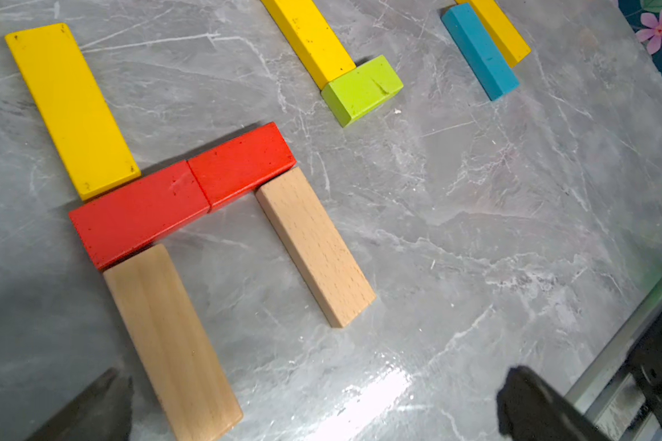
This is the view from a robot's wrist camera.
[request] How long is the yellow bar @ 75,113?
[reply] 91 mm
